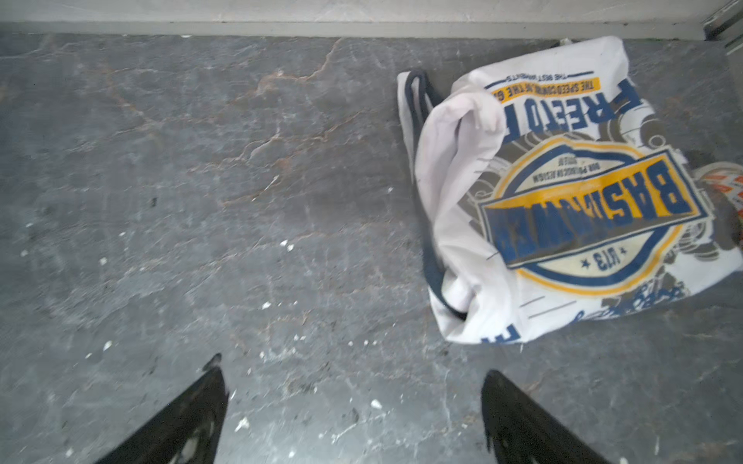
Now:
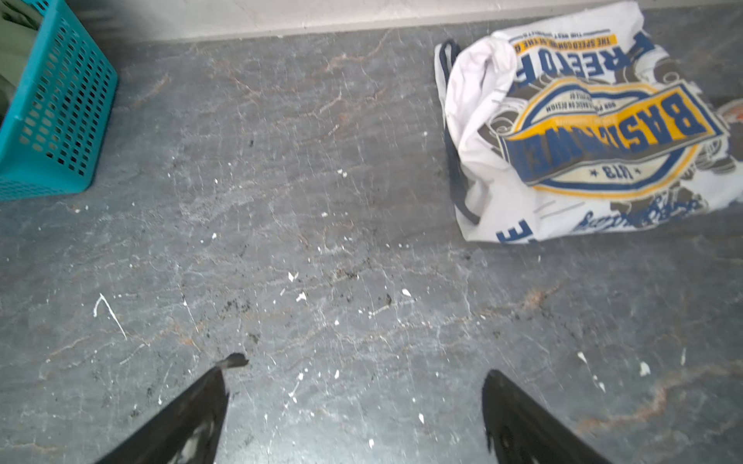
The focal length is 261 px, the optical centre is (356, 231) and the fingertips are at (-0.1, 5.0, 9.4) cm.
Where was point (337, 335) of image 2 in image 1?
out of view
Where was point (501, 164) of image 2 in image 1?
[485, 249]
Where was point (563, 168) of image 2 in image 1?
[552, 254]
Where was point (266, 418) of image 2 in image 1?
out of view
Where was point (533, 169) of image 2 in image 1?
[516, 247]
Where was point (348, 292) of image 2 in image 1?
[305, 412]
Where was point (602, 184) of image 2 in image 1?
[594, 278]
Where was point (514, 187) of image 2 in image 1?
[500, 281]
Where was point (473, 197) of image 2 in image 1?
[454, 292]
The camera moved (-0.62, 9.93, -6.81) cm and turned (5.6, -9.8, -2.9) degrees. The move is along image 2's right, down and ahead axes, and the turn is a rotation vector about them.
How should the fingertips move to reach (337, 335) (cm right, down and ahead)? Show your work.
In image 1: out of view, so can't triangulate
Depth by eye ≈ 26.4 cm
Right of the camera ≈ -1.9 cm
Down from the camera ≈ 9.8 cm
Offset = (right, down, depth) - fingertips = (-1.9, 9.8, 26.4) - (-0.1, 5.0, 9.4) = (-1.8, 4.8, 17.0) cm
Would the fingertips close on that exact spot? no
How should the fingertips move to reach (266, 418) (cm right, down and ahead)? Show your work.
In image 1: out of view, so can't triangulate
Depth by eye ≈ 25.2 cm
Right of the camera ≈ -8.7 cm
Down from the camera ≈ 17.0 cm
Offset = (right, down, depth) - fingertips = (-8.7, 17.0, 25.2) - (-0.1, 5.0, 9.4) = (-8.6, 12.0, 15.8) cm
Would the fingertips close on that exact spot? no
